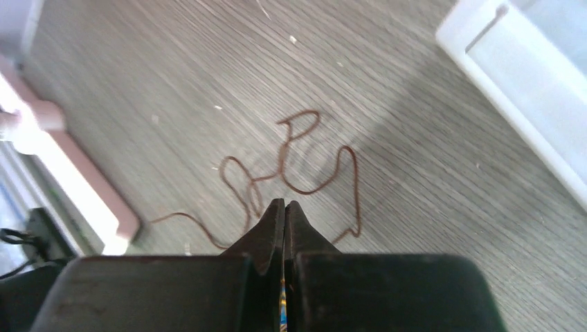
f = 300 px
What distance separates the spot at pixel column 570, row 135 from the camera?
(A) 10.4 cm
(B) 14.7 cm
A
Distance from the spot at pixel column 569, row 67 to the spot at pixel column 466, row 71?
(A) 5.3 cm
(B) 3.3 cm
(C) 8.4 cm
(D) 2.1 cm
B
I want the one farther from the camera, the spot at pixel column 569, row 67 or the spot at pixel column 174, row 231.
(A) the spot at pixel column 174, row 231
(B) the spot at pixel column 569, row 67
A
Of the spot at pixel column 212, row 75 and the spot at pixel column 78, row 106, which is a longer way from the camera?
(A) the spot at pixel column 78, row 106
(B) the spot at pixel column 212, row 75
A
